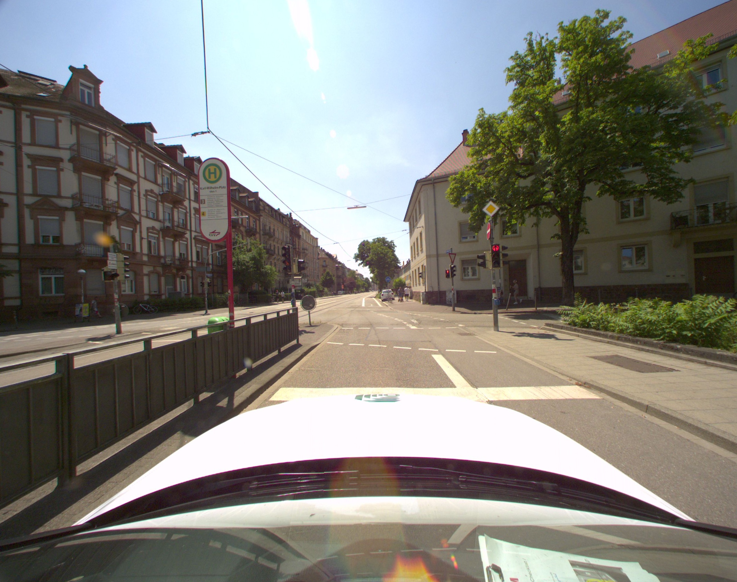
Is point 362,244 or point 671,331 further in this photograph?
point 362,244

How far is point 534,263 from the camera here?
65.2ft

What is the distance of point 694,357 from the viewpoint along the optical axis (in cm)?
491

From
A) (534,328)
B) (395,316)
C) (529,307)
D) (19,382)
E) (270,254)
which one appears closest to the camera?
(19,382)

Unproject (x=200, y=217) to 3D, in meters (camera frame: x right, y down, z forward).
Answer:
(-2.93, -1.19, 4.65)

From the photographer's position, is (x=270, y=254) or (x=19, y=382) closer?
(x=19, y=382)

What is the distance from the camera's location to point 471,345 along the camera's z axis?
7.55 metres

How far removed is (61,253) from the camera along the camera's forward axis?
20548 millimetres

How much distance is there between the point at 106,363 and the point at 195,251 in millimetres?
36450

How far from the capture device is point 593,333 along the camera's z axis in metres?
7.44

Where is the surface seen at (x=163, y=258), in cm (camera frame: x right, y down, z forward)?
(-2154, -310, 2827)

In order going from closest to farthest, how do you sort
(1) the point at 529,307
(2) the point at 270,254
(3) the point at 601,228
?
1. (1) the point at 529,307
2. (3) the point at 601,228
3. (2) the point at 270,254

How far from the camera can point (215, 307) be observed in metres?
29.9

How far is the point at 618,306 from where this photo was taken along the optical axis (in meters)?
6.91

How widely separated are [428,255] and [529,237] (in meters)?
7.44

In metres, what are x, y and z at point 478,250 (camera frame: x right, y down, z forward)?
(8.25, -3.02, 21.73)

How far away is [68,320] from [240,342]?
2537 centimetres

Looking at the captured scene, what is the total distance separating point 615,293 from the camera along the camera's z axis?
1738cm

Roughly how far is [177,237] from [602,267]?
125 feet

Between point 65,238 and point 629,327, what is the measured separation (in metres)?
32.8

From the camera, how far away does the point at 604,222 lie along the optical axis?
17.7 meters

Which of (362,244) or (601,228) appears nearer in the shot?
(601,228)

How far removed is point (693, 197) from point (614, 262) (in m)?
4.65
